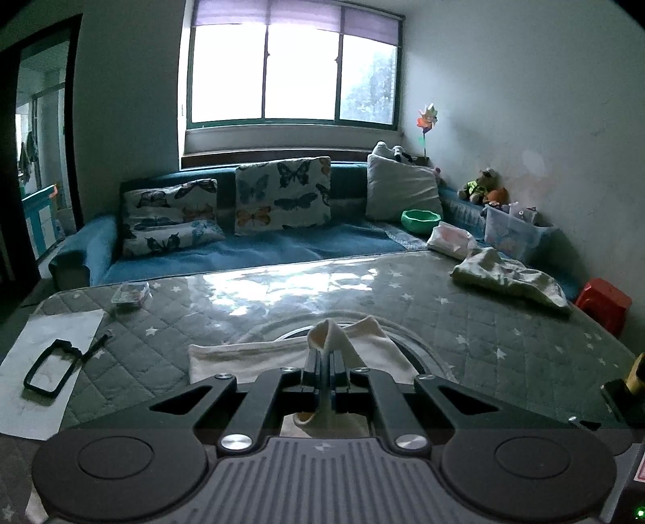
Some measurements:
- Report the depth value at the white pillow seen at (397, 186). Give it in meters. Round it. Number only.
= 1.98
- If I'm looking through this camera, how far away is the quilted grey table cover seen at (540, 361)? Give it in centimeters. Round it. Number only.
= 39
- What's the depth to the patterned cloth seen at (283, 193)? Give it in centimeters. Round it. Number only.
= 178
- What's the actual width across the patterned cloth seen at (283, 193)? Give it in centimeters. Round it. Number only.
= 59
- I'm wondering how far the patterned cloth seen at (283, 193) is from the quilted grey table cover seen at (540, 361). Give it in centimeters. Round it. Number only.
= 166
